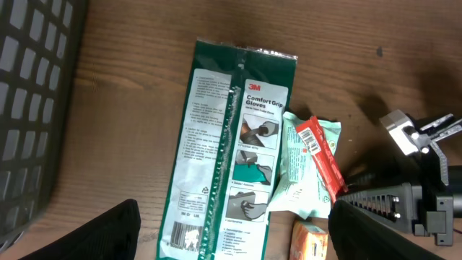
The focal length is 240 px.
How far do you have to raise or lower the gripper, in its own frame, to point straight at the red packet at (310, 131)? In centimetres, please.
down 5.3

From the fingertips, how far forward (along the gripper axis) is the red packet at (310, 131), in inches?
7.2

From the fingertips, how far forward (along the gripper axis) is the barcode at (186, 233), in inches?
4.9

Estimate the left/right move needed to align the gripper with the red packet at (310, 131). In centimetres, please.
right 9.4

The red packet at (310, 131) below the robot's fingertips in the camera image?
no

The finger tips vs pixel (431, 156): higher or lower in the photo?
lower

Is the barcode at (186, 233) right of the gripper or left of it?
left

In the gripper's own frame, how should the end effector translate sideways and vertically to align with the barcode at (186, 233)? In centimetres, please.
left 5.5 and down 16.1

